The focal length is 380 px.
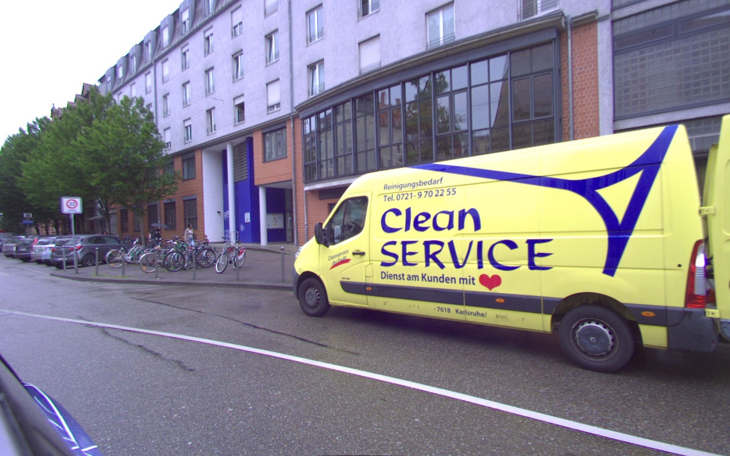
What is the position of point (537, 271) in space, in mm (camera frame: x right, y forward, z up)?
(1978, 4205, -480)

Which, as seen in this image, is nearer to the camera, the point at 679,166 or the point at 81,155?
the point at 679,166

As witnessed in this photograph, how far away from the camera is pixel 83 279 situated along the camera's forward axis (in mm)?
12949

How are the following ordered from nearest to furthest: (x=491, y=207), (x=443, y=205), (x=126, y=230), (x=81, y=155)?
(x=491, y=207) → (x=443, y=205) → (x=81, y=155) → (x=126, y=230)

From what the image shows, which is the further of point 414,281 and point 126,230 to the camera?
point 126,230

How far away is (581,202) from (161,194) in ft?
90.6

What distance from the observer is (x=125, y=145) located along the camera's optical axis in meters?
23.6

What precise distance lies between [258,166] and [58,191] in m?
18.3

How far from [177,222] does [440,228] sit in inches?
1182

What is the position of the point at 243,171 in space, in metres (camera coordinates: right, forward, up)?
(-7.99, 26.09, 3.72)

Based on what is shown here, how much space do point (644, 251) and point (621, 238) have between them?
22cm

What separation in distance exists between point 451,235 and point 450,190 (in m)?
0.59

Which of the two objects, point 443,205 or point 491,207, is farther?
point 443,205

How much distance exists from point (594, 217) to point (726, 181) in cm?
103

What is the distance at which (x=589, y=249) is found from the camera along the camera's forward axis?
3.92 m

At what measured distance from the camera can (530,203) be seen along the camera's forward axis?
14.2 ft

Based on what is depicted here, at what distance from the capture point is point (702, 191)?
11.2 feet

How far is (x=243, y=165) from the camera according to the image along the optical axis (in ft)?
85.2

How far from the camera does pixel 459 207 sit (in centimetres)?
488

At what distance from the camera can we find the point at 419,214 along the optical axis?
207 inches

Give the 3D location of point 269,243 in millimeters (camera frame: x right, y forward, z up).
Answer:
(-5975, 25200, -1047)

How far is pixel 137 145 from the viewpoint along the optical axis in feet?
81.9

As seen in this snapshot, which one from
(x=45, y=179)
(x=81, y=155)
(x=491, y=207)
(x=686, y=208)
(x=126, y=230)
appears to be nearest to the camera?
(x=686, y=208)
